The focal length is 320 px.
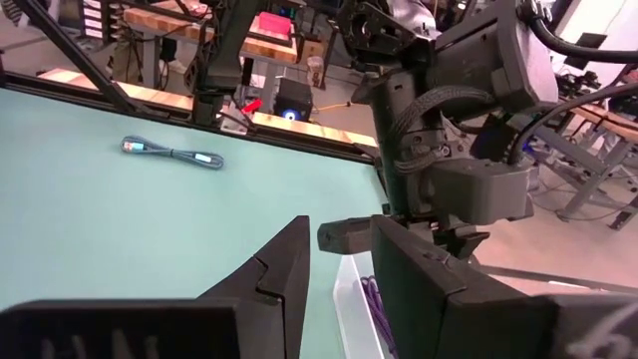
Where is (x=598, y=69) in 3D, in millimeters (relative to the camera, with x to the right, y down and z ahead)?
(2722, -1031, 3103)

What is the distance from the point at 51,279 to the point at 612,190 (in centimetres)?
402.8

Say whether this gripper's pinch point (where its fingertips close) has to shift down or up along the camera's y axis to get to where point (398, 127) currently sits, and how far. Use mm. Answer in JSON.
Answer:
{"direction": "up", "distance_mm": 57}

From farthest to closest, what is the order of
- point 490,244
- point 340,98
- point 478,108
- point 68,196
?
point 340,98 → point 490,244 → point 68,196 → point 478,108

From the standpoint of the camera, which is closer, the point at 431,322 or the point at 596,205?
the point at 431,322

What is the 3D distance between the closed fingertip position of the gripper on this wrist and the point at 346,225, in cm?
12.0

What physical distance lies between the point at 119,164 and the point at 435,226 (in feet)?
1.492

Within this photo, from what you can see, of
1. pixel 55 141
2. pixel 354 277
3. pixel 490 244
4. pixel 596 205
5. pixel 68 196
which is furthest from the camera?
pixel 596 205

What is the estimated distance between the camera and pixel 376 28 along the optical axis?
0.253 metres

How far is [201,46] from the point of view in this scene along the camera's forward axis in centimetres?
54.9

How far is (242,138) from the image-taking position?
65.1cm

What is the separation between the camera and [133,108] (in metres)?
0.601

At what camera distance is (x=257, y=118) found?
0.738 metres

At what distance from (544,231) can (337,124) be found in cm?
192.9

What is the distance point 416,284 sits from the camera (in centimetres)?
7.0

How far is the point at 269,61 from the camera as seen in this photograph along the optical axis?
5.181ft

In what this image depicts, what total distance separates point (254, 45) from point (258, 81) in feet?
2.475

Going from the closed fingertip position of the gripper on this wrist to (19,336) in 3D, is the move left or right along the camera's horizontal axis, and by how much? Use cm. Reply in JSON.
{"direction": "left", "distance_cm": 4.2}

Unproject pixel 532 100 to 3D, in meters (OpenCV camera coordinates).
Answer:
(0.134, -0.047, 0.200)

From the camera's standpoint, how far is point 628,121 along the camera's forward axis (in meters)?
2.587

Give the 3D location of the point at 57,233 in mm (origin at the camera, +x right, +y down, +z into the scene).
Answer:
(-286, 64, 354)

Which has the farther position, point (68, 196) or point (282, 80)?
point (282, 80)

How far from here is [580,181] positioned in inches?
112.09

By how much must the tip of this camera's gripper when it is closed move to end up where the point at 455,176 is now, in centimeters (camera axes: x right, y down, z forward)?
(8.5, -1.9, 11.5)

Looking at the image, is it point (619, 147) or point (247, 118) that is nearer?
point (247, 118)

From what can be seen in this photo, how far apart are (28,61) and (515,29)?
128.39 inches

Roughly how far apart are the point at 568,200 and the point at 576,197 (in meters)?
0.385
